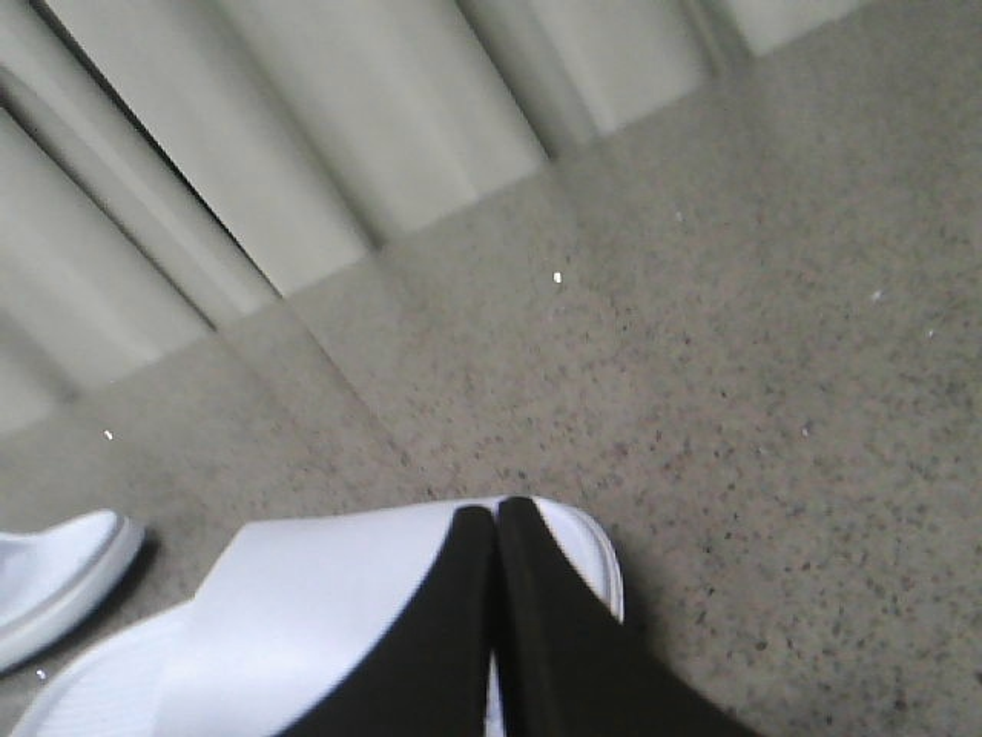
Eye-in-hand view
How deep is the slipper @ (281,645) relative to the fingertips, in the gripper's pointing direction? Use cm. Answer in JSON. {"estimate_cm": 7.0}
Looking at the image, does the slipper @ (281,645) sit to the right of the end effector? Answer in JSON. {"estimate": false}
